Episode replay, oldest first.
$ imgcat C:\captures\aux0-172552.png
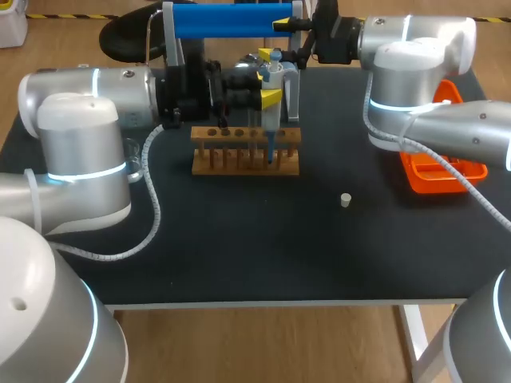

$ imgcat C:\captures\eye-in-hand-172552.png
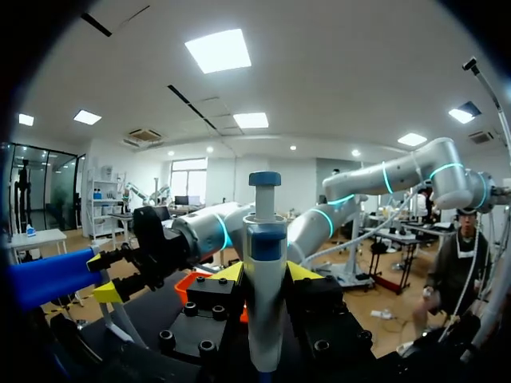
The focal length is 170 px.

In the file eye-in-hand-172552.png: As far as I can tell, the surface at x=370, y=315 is 1.16 m from the camera.
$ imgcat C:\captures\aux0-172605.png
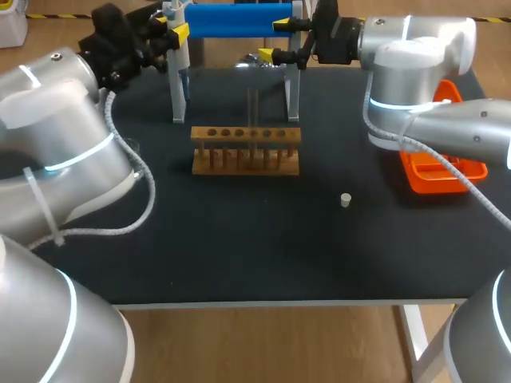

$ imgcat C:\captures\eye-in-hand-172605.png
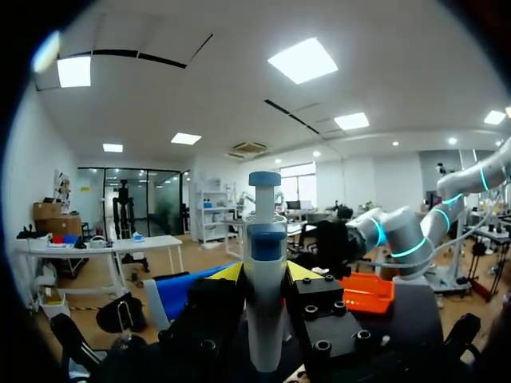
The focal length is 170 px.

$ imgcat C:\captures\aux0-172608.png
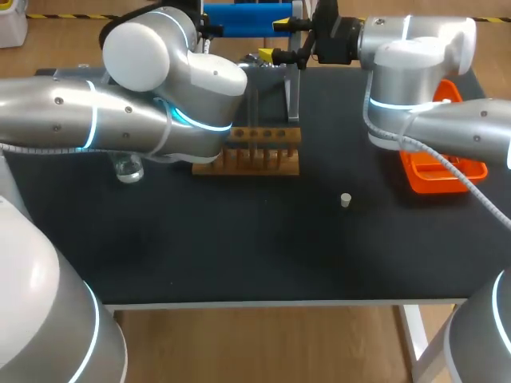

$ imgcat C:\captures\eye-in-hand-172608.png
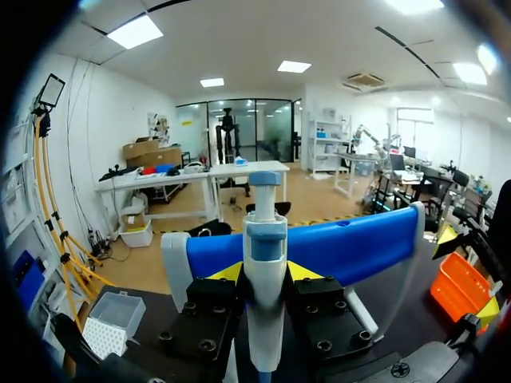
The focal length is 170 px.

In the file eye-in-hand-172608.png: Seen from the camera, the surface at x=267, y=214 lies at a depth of 0.09 m.
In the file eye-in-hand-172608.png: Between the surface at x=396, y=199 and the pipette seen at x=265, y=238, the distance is 1.81 m.
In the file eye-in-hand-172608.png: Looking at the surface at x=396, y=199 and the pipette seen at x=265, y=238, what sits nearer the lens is the pipette seen at x=265, y=238.
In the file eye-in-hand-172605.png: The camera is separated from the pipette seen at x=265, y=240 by 0.09 m.
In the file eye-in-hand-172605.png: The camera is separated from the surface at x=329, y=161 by 5.31 m.
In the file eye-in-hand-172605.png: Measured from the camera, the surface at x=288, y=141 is 4.02 m away.
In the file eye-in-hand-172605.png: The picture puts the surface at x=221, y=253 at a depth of 3.58 m.
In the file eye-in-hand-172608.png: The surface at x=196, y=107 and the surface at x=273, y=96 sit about 2.61 m from each other.
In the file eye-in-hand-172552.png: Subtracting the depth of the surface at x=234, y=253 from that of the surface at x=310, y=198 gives 1.95 m.
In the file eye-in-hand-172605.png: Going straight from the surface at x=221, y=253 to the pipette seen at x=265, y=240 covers 3.80 m.
